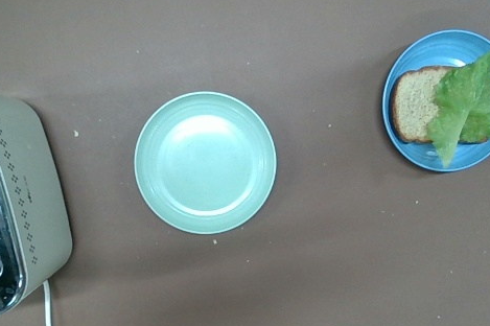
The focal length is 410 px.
Assuming x increases rightward, does the green lettuce leaf have a smaller x-coordinate than the image's centre pixel? -> no
Suppose the green lettuce leaf gets bumped rightward in the photo. Does that move it toward the centre? -> no
